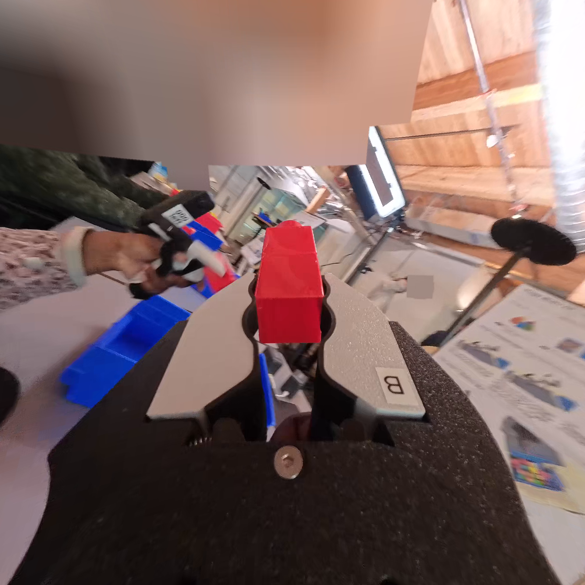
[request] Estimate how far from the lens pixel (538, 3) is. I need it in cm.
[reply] I'd estimate 114.4 cm.
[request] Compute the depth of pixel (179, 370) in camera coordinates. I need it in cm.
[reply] Its depth is about 7.3 cm.
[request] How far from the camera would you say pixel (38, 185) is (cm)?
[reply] Roughly 72.2 cm.
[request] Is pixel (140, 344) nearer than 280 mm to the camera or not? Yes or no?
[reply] no
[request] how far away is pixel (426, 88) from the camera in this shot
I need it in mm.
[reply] Roughly 2686 mm.
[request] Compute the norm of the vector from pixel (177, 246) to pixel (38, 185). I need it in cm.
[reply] 76.9 cm
